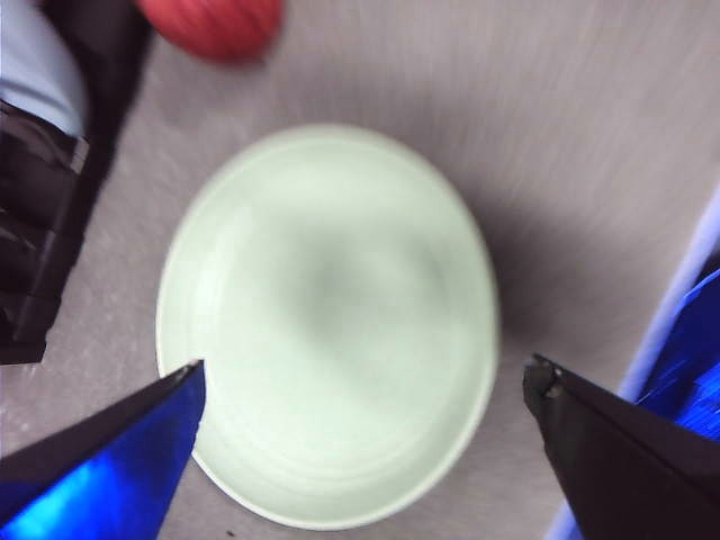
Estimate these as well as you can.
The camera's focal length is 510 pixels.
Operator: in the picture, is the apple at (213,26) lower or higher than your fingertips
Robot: Higher
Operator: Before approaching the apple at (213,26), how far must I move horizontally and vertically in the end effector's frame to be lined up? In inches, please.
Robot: 3.3 inches to the left and 3.9 inches up
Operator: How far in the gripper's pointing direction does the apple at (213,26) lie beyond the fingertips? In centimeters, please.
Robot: ~19.4 centimeters
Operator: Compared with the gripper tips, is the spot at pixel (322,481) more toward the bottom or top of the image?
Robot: Bottom
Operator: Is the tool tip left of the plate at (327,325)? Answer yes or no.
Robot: No
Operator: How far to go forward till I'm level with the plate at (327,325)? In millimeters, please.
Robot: ~149 millimeters
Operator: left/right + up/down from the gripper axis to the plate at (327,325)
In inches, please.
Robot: 0.9 inches to the left and 2.4 inches down
